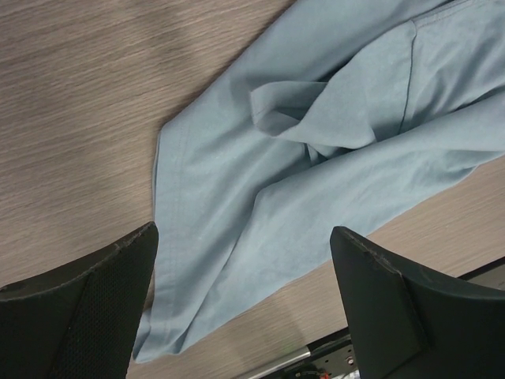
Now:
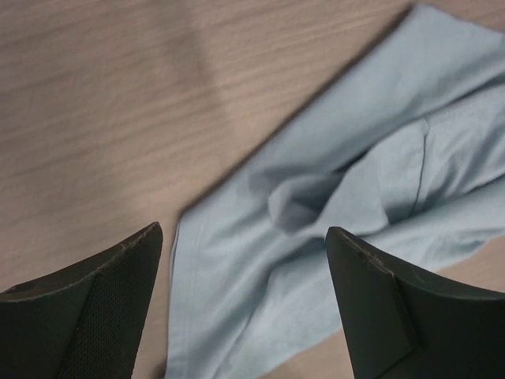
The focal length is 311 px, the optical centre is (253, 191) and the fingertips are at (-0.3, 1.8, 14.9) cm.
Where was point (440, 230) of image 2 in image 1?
[427, 152]
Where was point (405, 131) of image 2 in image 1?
[392, 36]
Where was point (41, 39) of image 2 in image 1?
out of view
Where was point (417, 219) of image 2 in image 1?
[404, 134]
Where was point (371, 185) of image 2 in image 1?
[356, 94]
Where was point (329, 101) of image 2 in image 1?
[313, 1]
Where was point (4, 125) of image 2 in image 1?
out of view
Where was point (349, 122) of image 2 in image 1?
[334, 26]
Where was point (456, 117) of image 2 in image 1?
[445, 23]
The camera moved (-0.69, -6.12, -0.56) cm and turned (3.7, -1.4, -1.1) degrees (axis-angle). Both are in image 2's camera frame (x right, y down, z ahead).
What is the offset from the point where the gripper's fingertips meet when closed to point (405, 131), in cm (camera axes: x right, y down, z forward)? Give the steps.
In image 1: (392, 36)
Lens distortion: small
Without the rotation = (392, 36) rotated by (-3.7, 1.4, 1.1) degrees = (400, 61)
Parallax in y = 61 − 131 = -70 px
Pixels from centre = 61 − 191 = -130 px
Depth = (focal length × move down − pixels from centre × move ahead) / parallax = (311 × (-6.12) − (-130) × (-0.56)) / (-70) = (-1903.32 − 72.8) / (-70) = -1976.12 / (-70) = 28.2 cm
Right of the camera ≈ 13.9 cm
Down from the camera ≈ -5.5 cm
Offset = (right, down, depth) − fingertips = (13.9, -5.5, 28.2) − (-0.3, 1.8, 14.9) = (14.2, -7.3, 13.3) cm
If I closed now, would that point be between the fingertips? no
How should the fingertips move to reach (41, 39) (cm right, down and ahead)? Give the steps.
In image 1: out of view, so can't triangulate
Estimated depth ≈ 20.2 cm
Right of the camera ≈ -14.0 cm
Down from the camera ≈ -10.0 cm
Offset = (right, down, depth) − fingertips = (-14.0, -10.0, 20.2) − (-0.3, 1.8, 14.9) = (-13.7, -11.8, 5.3) cm
If I closed now, would that point be between the fingertips? no
